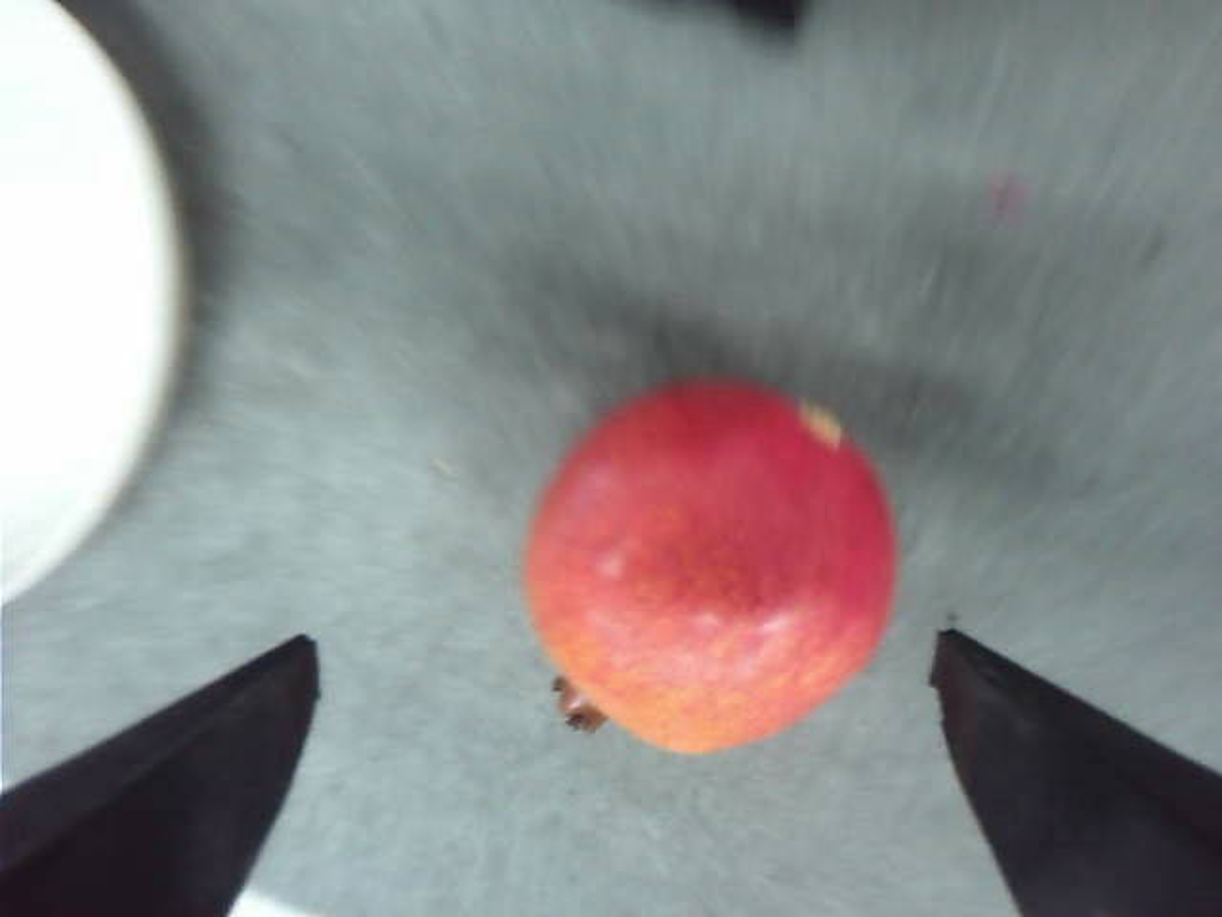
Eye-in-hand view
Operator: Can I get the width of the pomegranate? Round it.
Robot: 3 in.
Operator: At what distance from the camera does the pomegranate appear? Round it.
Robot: 6 in.
